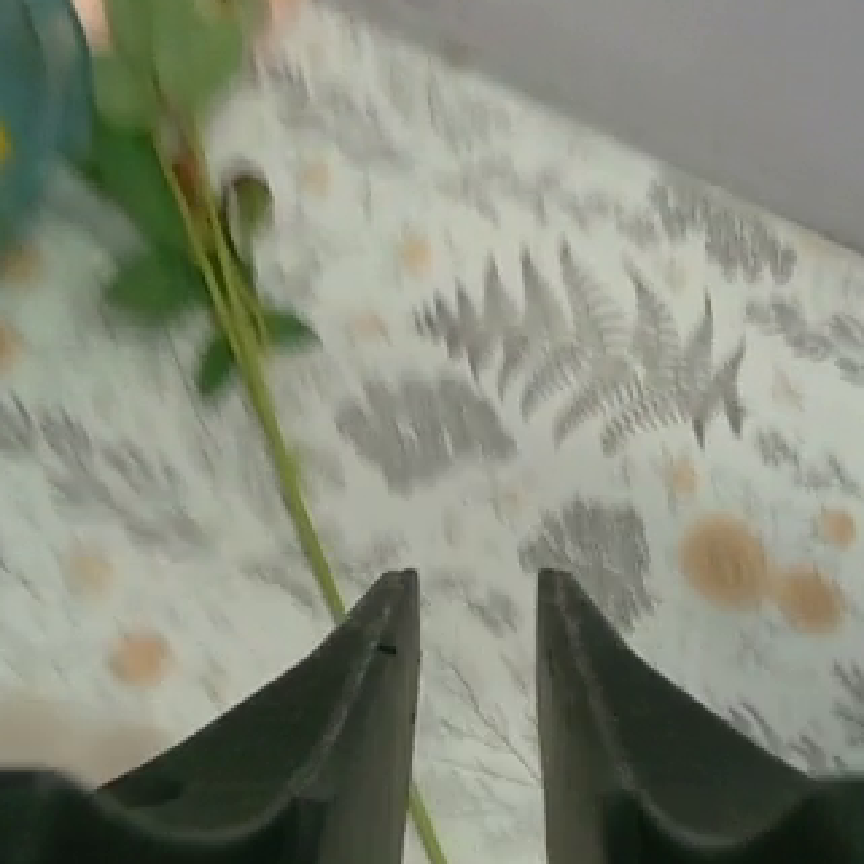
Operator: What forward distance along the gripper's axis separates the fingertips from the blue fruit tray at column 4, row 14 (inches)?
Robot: It's 12.0 in.
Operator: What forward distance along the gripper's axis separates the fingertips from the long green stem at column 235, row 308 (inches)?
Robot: It's 9.7 in.
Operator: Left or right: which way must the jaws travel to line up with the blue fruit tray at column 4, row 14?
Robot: Left, judging by the image.
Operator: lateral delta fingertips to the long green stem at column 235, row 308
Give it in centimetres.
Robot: Something like 10.3 cm left.
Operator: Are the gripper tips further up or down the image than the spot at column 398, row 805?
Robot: The gripper tips are further up in the image.
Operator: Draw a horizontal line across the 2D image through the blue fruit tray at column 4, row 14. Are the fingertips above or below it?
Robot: The fingertips appear below the blue fruit tray at column 4, row 14 in the 2D image.
